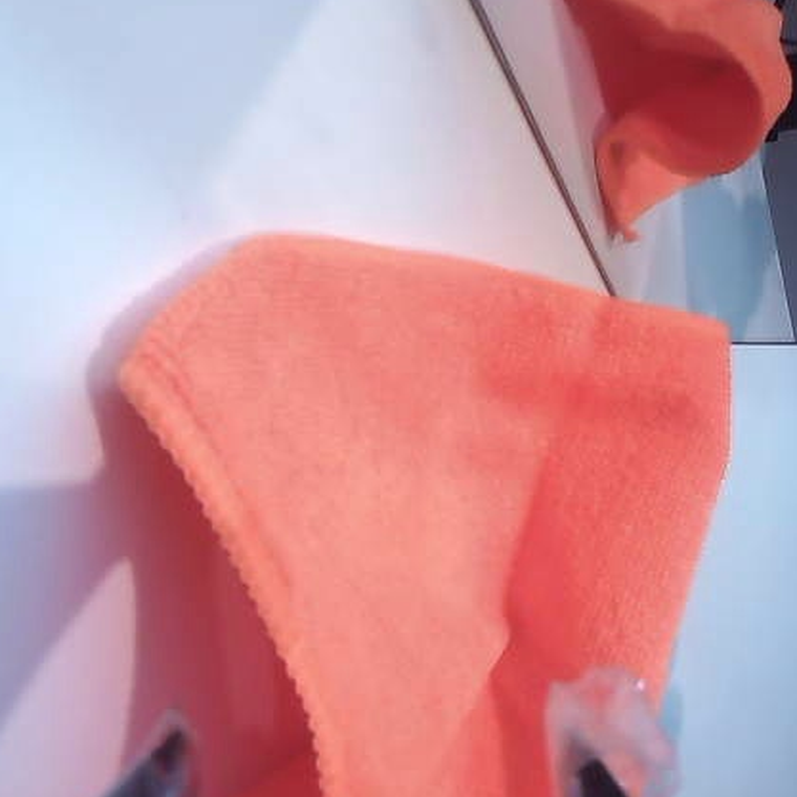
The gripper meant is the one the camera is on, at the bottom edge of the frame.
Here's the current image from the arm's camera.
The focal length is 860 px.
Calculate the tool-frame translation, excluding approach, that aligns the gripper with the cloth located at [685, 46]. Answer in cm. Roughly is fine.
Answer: right by 8, up by 5
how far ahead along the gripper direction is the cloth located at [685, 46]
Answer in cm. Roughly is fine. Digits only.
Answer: 25
